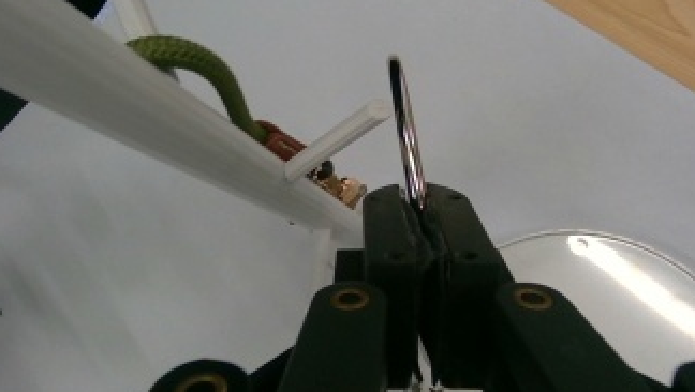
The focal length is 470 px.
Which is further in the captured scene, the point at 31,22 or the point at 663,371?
the point at 663,371

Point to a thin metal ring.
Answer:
[406, 138]

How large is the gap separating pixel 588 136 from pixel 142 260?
318 mm

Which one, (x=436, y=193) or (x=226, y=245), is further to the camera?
(x=226, y=245)

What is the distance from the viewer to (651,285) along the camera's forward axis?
23.4 centimetres

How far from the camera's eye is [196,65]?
0.418ft

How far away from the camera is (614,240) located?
0.800 ft

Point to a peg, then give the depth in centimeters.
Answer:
(339, 138), 14.6 centimeters

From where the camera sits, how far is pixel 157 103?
0.112 m

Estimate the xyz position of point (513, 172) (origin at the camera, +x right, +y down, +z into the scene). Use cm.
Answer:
(10.2, -1.4, 27.9)

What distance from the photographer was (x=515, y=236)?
27.0 cm

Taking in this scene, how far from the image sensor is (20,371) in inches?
14.41

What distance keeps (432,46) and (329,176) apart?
5.70 inches

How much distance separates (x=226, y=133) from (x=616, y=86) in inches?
9.58

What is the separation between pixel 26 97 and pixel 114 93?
0.016 m

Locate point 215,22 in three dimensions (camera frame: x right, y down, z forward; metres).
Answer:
(-0.107, -0.142, 0.385)

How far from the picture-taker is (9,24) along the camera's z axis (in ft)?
0.264

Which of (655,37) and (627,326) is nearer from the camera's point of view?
(627,326)

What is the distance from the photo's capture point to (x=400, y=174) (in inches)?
11.94
